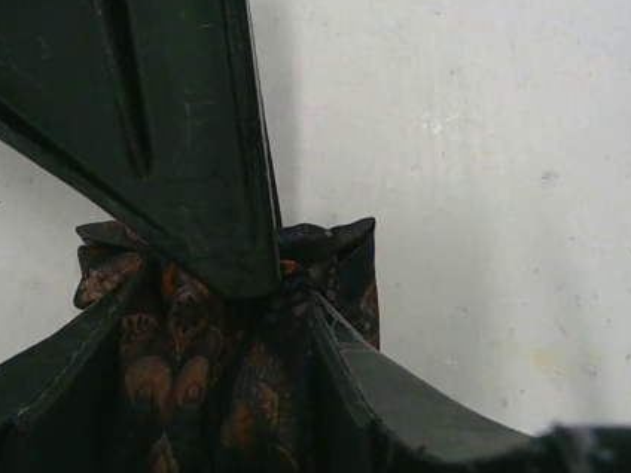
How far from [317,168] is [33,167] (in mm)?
83

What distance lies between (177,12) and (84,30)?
1.6cm

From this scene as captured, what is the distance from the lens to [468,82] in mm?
202

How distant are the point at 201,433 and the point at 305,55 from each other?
122 millimetres

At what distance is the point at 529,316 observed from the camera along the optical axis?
6.94 inches

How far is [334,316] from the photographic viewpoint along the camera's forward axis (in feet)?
0.41

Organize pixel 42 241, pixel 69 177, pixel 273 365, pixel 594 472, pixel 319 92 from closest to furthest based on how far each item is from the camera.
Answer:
pixel 594 472 → pixel 69 177 → pixel 273 365 → pixel 42 241 → pixel 319 92

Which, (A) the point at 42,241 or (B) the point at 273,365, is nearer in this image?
(B) the point at 273,365

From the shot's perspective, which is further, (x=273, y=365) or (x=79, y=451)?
(x=273, y=365)

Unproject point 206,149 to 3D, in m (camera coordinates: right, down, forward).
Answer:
(-0.019, -0.015, 0.112)

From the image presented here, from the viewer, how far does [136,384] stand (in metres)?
0.13

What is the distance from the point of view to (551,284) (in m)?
0.18

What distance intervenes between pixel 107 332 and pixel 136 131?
35 mm

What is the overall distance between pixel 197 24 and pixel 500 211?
0.369 feet

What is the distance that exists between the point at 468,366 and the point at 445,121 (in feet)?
0.24

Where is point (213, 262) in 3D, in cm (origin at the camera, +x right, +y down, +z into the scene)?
(-1.9, 0.5, 11.9)

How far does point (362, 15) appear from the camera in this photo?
0.685 feet

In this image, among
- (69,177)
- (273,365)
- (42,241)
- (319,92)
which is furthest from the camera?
(319,92)

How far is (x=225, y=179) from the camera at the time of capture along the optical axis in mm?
114

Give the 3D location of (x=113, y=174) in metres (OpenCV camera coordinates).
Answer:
(-0.036, -0.011, 0.113)

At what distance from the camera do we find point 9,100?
0.351 ft

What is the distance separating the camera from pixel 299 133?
0.19m

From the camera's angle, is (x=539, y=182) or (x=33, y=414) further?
(x=539, y=182)
